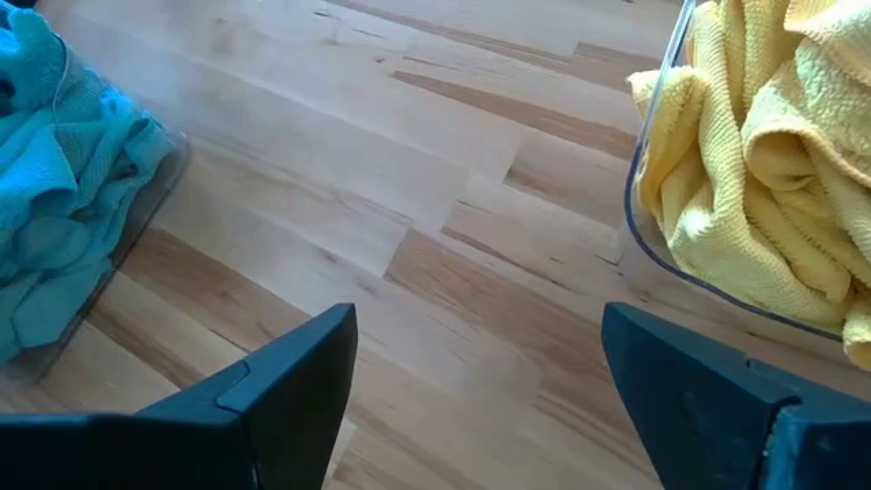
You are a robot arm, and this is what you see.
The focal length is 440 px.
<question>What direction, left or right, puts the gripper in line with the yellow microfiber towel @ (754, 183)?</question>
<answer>right</answer>
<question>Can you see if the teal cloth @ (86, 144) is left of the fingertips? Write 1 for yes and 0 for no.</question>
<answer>1</answer>
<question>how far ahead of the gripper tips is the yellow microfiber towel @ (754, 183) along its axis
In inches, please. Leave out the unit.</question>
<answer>3.6</answer>
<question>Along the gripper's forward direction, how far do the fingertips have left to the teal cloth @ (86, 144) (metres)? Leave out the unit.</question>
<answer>0.190</answer>
